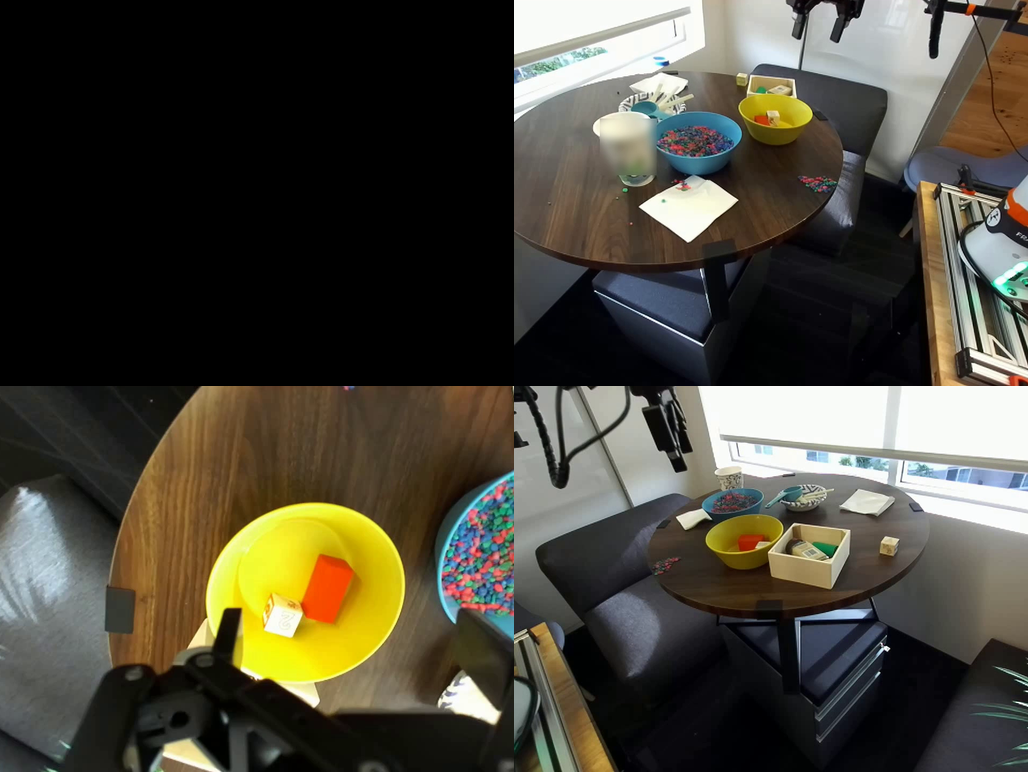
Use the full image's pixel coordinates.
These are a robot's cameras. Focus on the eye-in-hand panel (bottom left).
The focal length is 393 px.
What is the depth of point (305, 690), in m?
0.400
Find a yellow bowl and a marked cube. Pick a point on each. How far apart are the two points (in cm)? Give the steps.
Yellow bowl: pixel (287, 552), depth ≈ 39.1 cm
Marked cube: pixel (283, 616), depth ≈ 38.4 cm
Difference across the image ≈ 6.4 cm
Depth difference = 39.1 - 38.4 = 0.7 cm
Distance = √(difference across the image² + depth difference²) = √(6.4² + 0.7²) = 6.4 cm
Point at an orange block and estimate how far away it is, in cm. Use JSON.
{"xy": [326, 590], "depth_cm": 37.8}
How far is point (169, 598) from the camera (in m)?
0.404
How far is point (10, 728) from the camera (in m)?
1.260
